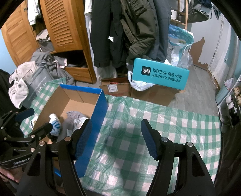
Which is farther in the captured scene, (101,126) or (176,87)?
(176,87)

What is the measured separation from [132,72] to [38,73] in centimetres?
66.4

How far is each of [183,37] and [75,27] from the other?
71.5 centimetres

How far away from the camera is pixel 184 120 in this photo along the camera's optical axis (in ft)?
1.029

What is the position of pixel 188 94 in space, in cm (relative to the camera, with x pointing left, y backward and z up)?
(-82.3, -82.4, 3.3)

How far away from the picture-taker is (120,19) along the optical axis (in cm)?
40.6

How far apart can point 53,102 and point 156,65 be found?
21.28 inches

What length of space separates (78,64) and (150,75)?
2.968 ft

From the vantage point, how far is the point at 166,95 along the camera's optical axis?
0.599m

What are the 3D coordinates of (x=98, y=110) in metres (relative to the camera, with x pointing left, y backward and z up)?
(0.057, -0.295, -0.041)

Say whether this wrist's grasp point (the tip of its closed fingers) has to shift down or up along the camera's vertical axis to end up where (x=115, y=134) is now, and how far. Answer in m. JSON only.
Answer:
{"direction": "down", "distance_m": 0.096}

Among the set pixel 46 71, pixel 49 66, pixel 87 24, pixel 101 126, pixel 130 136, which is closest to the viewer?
pixel 130 136

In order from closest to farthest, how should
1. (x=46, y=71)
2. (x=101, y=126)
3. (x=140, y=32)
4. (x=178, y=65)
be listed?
(x=101, y=126) → (x=140, y=32) → (x=178, y=65) → (x=46, y=71)

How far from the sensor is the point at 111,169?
0.239 meters

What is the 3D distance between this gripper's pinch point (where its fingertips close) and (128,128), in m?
0.218

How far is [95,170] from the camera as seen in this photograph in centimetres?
23.4

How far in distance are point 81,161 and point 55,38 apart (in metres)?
0.965

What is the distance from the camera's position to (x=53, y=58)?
2.710ft

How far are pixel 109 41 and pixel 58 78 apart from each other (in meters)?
0.457

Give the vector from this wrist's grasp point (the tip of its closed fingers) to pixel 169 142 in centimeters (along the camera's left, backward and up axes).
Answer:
(-4.5, 6.4, -0.3)

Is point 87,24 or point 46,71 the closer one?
point 87,24

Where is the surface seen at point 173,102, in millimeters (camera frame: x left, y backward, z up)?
(-557, -787, -50)

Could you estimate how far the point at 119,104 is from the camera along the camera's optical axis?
1.251ft

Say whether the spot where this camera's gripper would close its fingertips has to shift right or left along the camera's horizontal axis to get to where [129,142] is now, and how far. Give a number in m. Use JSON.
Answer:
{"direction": "right", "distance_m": 0.045}

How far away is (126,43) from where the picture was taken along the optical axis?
54.7cm

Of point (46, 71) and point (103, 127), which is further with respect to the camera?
point (46, 71)

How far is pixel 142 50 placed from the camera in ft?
1.424
